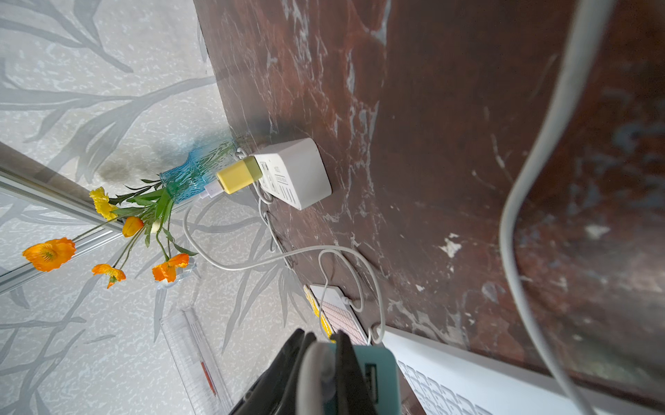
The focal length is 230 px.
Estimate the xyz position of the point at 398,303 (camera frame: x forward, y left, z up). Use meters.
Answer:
(0.190, -0.060, -0.072)

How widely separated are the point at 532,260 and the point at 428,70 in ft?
0.233

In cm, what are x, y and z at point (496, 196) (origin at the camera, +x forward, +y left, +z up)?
(8.1, -6.0, 0.4)

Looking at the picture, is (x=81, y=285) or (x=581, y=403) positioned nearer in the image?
(x=581, y=403)

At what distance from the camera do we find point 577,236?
0.217 ft

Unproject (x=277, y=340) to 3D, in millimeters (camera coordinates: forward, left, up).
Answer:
(760, 152, -399)

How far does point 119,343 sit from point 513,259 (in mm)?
945

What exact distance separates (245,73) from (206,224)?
649 mm

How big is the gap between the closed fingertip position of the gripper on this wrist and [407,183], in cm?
7.8

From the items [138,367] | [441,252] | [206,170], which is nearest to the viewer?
[441,252]

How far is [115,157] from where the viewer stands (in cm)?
51.9

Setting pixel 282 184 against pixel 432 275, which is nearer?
pixel 432 275

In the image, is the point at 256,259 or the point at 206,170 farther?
the point at 256,259

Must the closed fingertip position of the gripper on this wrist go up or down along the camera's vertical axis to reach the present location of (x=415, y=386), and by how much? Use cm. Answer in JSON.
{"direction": "down", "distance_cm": 11.2}

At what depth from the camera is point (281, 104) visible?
21.3 cm

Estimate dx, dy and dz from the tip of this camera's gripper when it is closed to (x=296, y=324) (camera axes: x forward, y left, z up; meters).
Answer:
(0.688, 0.094, -0.311)

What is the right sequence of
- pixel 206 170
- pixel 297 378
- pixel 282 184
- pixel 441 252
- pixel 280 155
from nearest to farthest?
pixel 297 378 < pixel 441 252 < pixel 280 155 < pixel 282 184 < pixel 206 170

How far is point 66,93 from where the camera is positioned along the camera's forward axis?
0.370 m

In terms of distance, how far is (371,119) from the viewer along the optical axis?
11.9 centimetres

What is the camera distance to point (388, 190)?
5.26 inches

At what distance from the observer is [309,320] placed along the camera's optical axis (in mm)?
795

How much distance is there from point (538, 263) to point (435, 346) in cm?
10.8

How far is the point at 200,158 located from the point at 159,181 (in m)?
0.114

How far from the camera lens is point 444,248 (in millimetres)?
115

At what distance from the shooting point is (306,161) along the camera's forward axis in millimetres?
186

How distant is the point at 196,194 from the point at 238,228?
0.748 ft

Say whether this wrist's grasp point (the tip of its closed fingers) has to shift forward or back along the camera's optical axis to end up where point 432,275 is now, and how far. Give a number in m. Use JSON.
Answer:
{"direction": "forward", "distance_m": 0.038}
